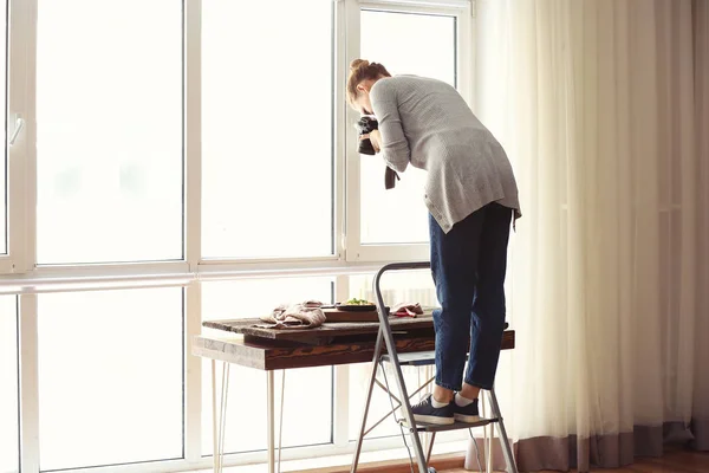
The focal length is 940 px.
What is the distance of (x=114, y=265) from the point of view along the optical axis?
367cm

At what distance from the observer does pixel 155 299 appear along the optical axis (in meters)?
3.80

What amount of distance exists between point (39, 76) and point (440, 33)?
1803 millimetres

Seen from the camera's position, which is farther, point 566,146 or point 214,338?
point 566,146

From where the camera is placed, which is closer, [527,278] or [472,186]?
[472,186]

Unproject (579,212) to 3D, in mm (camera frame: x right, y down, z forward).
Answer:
(973, -105, 4066)

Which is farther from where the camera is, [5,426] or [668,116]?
[668,116]

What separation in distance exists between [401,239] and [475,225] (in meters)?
1.63

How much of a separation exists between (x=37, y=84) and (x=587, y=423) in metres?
2.64

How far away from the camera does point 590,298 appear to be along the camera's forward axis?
4.16m

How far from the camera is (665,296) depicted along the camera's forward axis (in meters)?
4.42

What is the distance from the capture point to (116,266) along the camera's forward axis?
12.0 ft

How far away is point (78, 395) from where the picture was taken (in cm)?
368

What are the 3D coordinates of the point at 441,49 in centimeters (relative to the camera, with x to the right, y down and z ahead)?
(40, -87, 436)

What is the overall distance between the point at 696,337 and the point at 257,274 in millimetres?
2149

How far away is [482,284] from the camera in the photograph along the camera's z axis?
8.91 feet

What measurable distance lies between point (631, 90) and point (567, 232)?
76 cm

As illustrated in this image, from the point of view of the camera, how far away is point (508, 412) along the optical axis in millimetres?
3984

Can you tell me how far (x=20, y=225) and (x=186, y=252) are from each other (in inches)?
25.4

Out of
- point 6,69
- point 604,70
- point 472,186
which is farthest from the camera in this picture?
point 604,70

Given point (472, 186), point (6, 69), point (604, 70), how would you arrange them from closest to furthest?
point (472, 186) → point (6, 69) → point (604, 70)

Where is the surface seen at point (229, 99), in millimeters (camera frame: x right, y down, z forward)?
(-522, -571, 3936)

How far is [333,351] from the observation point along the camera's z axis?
9.52 ft
